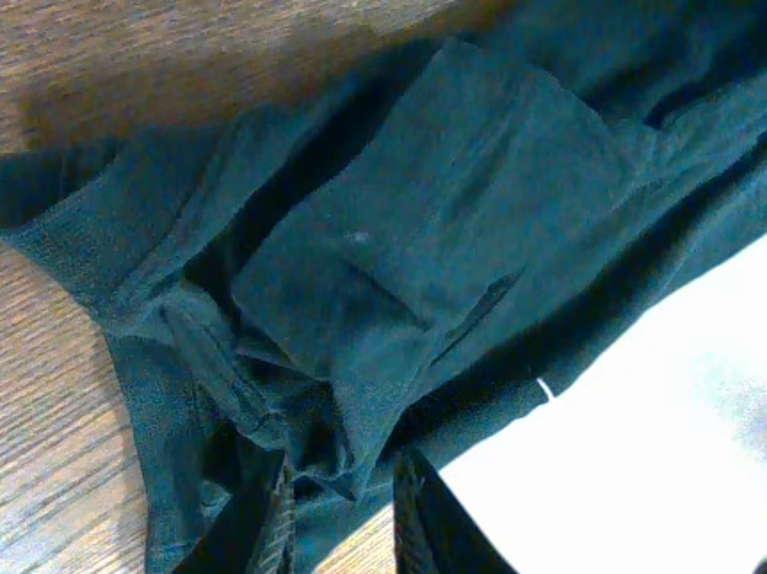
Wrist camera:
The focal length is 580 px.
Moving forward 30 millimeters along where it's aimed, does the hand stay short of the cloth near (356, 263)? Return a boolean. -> true
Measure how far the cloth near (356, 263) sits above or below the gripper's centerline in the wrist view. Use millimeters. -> up by 13
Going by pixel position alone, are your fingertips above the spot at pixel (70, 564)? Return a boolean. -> true
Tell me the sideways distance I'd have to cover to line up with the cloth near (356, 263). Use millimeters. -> right by 3
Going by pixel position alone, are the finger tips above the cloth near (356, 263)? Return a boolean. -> false
